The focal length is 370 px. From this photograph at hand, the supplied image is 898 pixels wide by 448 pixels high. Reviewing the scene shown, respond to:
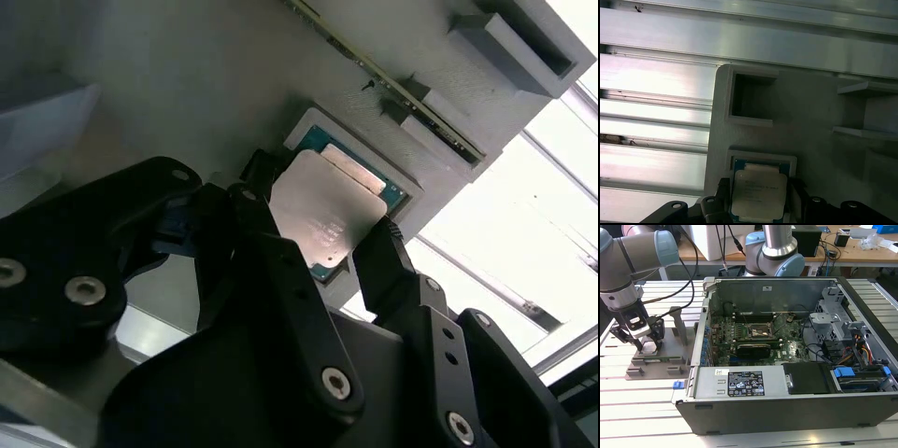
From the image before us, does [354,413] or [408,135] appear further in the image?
[408,135]

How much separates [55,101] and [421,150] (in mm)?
132

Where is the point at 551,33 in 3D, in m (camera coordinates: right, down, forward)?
(0.076, -0.056, 0.110)

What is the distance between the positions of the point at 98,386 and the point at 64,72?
0.124 metres

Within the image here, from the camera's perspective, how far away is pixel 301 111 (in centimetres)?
14.1

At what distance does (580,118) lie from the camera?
150 mm

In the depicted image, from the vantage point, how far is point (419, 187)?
0.487 feet

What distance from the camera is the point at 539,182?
6.44 inches

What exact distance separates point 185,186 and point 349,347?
2.46 inches

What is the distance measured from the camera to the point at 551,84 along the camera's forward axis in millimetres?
115

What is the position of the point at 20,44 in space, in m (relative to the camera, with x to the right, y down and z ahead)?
(-0.099, -0.063, 0.131)

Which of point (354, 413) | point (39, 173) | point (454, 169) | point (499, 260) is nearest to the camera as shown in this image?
point (354, 413)

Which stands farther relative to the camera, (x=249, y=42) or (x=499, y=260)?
(x=499, y=260)

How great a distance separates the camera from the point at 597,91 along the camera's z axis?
145mm

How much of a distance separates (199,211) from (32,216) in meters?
0.042

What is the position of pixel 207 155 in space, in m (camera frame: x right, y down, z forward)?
(-0.036, -0.027, 0.150)

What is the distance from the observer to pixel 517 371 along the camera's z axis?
0.094 metres

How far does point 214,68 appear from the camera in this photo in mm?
134

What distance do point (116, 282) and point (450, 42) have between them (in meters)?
0.131

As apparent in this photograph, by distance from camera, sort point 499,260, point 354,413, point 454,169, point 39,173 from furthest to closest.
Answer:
point 499,260 > point 39,173 > point 454,169 > point 354,413

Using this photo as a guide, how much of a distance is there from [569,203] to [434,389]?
0.470 feet

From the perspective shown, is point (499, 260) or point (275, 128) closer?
point (275, 128)

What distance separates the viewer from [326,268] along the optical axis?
162mm
